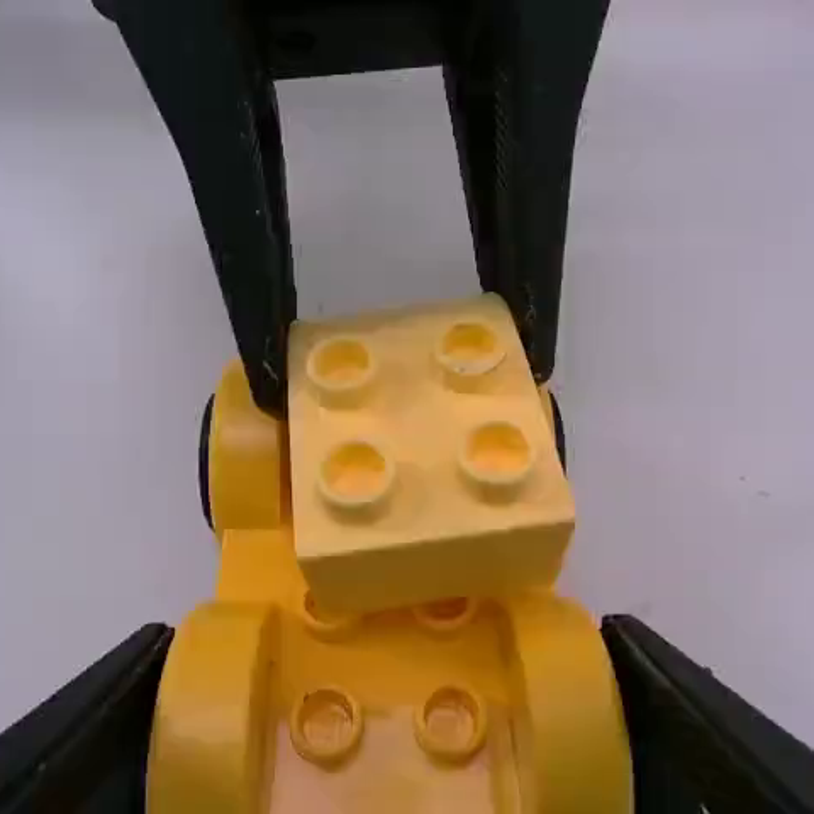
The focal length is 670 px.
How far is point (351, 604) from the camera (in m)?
0.086
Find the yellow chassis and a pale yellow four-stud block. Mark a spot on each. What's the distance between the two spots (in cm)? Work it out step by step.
Yellow chassis: at (389, 687), depth ≈ 8.8 cm
Pale yellow four-stud block: at (411, 406), depth ≈ 8.7 cm
Gap in the image plane ≈ 3.7 cm
Depth gap = 8.8 − 8.7 = 0.1 cm
Distance = √(gap in the image plane² + depth gap²) = √(3.7² + 0.1²) = 3.7 cm
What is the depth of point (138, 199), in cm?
20.6
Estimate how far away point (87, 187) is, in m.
0.211
